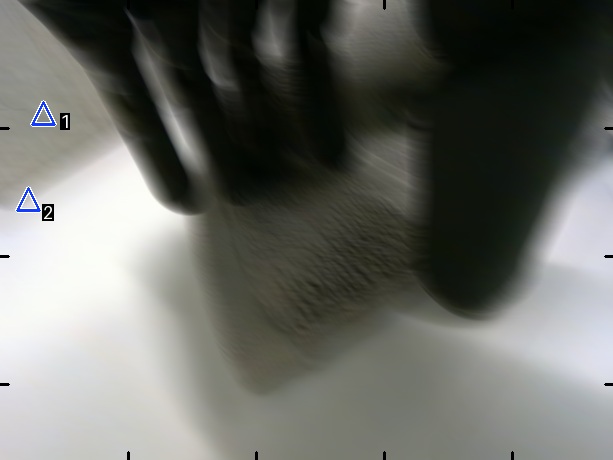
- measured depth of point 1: 18.4 inches.
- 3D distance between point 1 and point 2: 4.5 inches.
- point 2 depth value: 16.8 inches.
